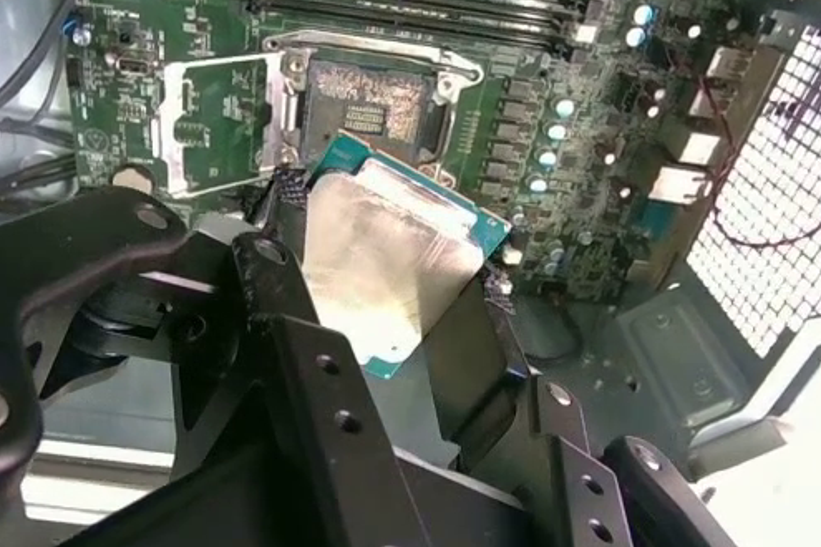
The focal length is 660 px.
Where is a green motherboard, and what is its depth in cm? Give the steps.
Location: (495, 42)
Opposite edges: (72, 101), (685, 101)
Size in pixels = 685 - 72 = 613 px
True size ≈ 29.1 cm
Depth = focal length · true size / size in pixels = 660 · 29.1 / 613 = 31.3 cm
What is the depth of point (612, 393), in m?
0.313
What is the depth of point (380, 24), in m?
0.292
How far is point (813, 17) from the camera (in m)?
0.249
